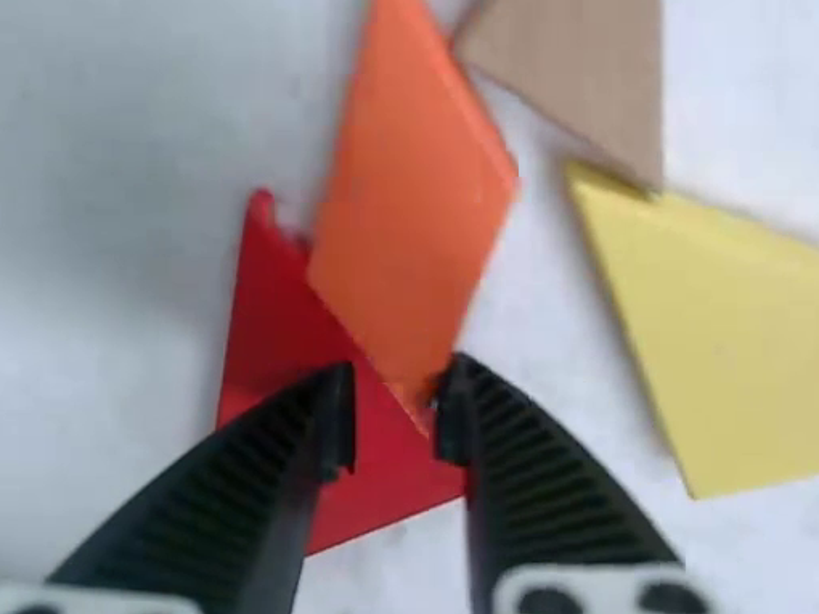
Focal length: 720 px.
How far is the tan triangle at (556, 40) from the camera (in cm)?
8.3
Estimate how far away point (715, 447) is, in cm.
12.0
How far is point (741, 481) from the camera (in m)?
0.124
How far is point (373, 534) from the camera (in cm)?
15.3
